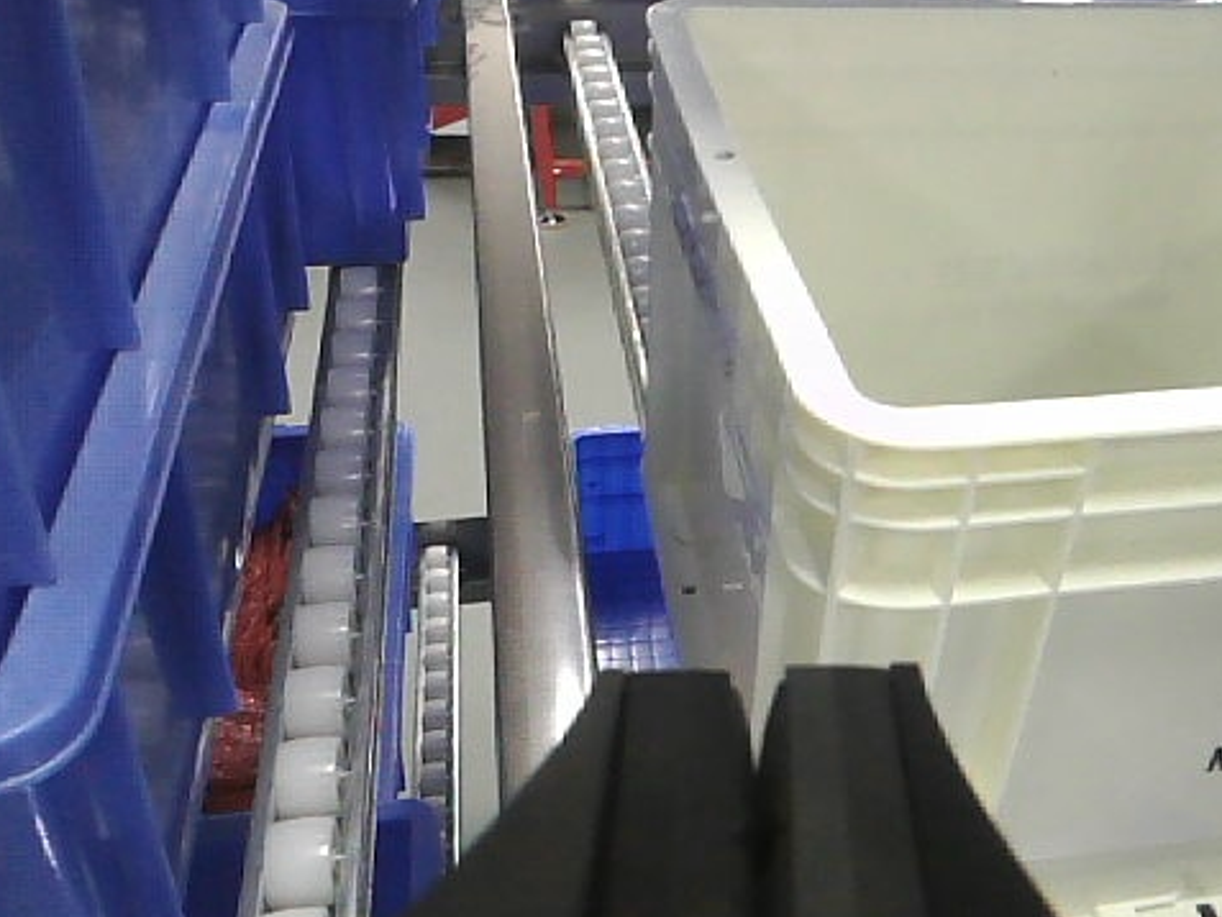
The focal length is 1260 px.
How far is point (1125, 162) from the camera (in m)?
0.550
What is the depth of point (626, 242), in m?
0.816
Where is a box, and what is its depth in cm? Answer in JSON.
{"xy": [1120, 621], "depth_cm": 32.1}
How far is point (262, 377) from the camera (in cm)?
57.5
